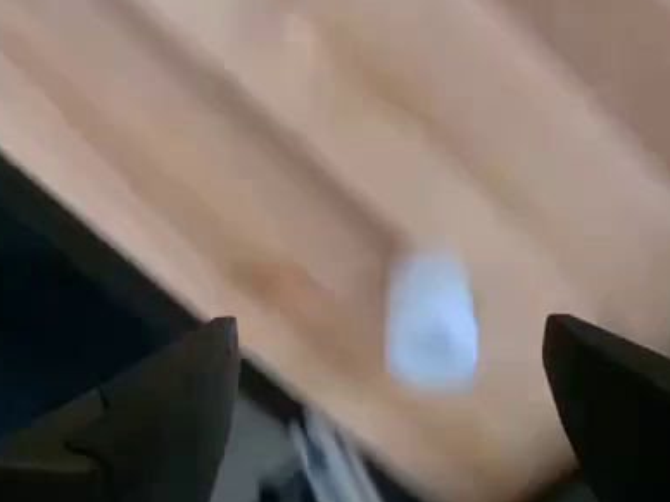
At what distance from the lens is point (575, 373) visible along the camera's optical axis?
9.3 cm

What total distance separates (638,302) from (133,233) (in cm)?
21.8

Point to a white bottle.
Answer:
(430,320)

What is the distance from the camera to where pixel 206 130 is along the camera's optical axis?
22.4cm

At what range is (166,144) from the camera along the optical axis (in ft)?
0.747

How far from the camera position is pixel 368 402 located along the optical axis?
0.269 metres

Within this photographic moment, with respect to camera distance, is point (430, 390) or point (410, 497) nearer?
point (430, 390)

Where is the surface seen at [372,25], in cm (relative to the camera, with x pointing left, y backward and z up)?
(-1.4, -20.2, 8.2)

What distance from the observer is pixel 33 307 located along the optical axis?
0.264 meters

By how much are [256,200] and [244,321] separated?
0.194 ft

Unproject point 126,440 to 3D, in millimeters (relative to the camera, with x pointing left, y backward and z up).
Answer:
(24, -64, -22)

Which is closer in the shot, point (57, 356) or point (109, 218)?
point (109, 218)

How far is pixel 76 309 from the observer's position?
26.2cm

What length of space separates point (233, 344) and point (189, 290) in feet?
0.519

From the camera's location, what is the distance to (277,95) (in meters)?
0.216

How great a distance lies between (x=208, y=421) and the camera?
0.089 meters

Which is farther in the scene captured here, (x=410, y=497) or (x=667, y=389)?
(x=410, y=497)

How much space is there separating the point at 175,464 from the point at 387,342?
18.4cm
